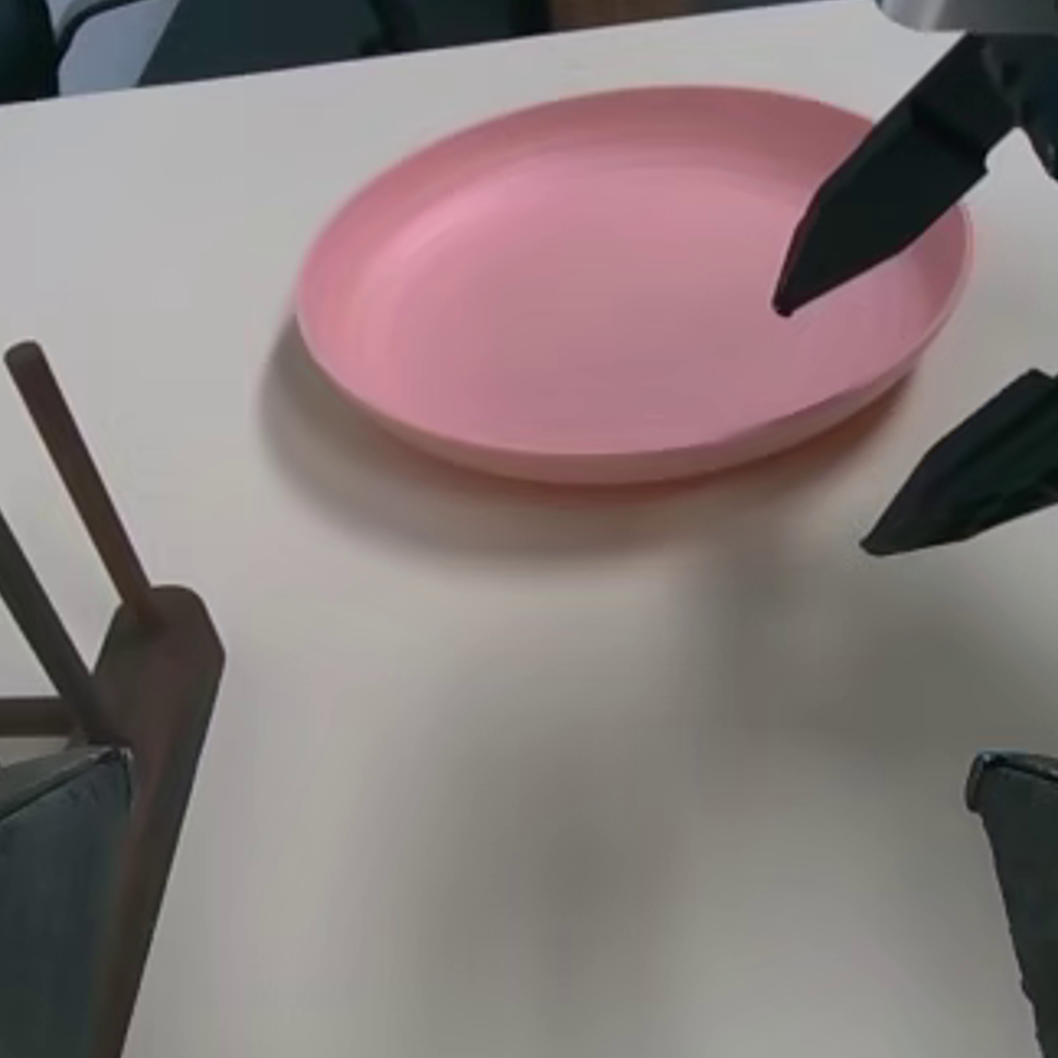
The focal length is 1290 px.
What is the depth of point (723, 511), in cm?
31.4
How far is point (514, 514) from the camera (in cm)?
32.5
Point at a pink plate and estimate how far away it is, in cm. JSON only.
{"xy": [537, 298], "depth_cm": 38.2}
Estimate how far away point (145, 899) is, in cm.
25.8
